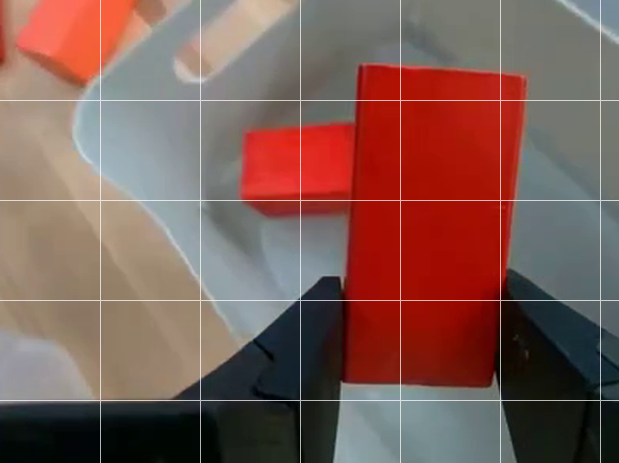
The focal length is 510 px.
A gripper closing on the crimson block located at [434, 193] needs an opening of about 2.9 cm.
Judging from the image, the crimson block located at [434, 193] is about 5.8 cm long.
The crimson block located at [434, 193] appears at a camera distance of 9.1 cm.
